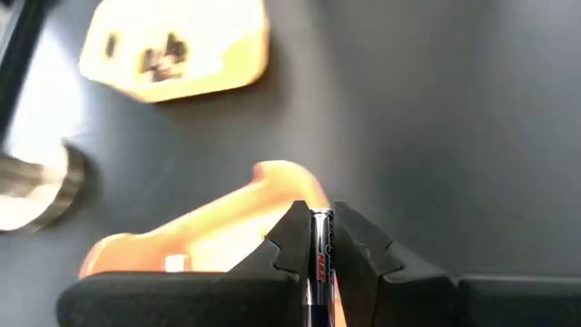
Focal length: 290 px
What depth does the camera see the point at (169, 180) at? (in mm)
Approximately 283 millimeters.
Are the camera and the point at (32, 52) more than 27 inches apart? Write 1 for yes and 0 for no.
0
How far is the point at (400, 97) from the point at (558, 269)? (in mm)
Approximately 157 millimeters.
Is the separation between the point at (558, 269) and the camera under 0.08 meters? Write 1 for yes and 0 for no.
0
